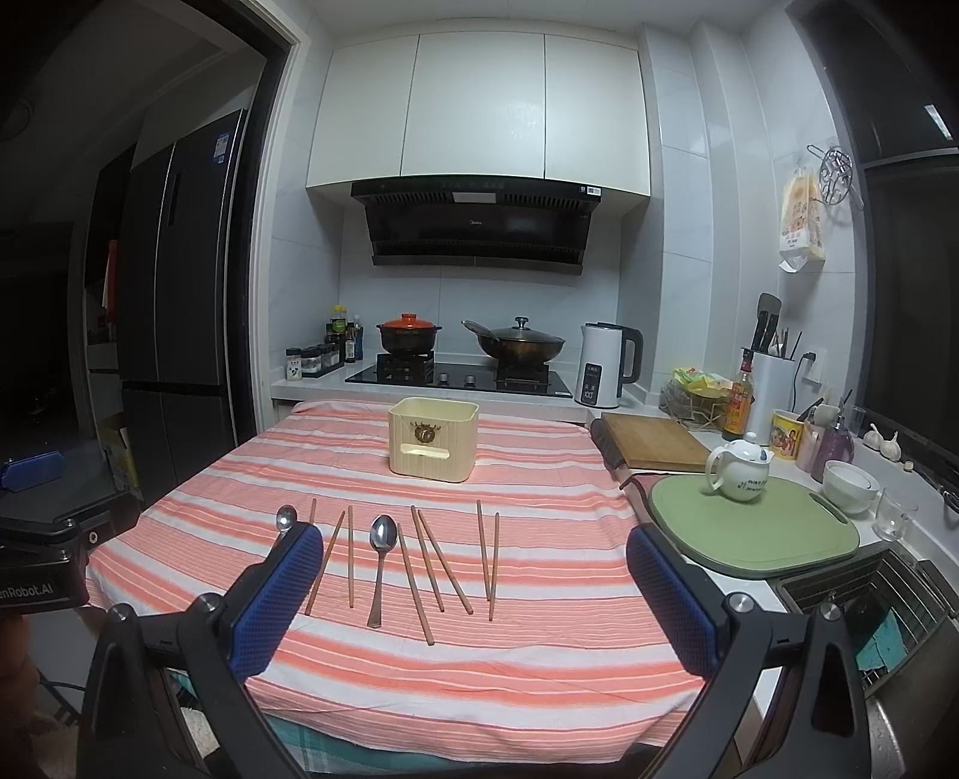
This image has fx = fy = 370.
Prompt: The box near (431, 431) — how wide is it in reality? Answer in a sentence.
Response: To fit around the box near (431, 431), the fingers should spread 16.7 centimeters.

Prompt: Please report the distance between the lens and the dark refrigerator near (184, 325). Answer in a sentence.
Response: From the lens, the dark refrigerator near (184, 325) is about 103.0 centimeters away.

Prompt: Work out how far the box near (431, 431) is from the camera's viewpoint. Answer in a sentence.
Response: Measured from the camera, the box near (431, 431) is 67.1 centimeters away.

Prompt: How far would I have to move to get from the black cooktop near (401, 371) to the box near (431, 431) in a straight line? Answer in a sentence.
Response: The 3D distance between the black cooktop near (401, 371) and the box near (431, 431) comes to 68.4 centimeters.

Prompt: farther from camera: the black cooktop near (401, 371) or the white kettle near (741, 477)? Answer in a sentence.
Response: Comparing the white kettle near (741, 477) and the black cooktop near (401, 371), the more distant object is the black cooktop.

